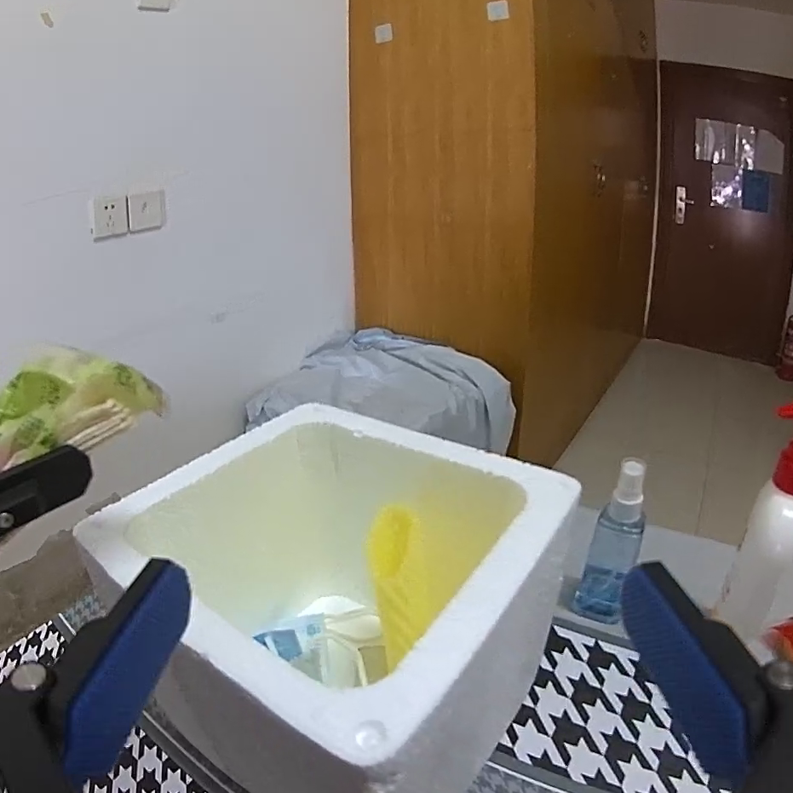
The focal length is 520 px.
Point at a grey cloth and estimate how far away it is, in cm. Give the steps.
Position in the image: (377, 374)
Endpoints: (287, 375), (511, 398)
Apparent size = √((511 - 287)² + (398 - 375)²) = 225 px
Actual size ≈ 62.1 cm
Depth = focal length · actual size / apparent size = 520 · 62.1 / 225 = 143.5 cm
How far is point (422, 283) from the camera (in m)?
1.505
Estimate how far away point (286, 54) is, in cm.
113.7
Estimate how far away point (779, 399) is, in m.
2.517
